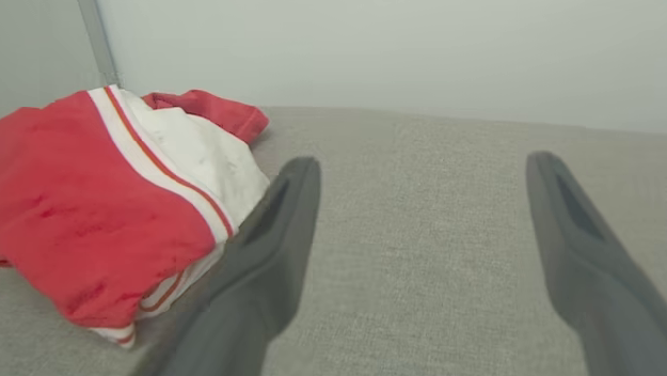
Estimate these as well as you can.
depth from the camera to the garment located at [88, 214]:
30.8 cm
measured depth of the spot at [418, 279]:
30.8 cm
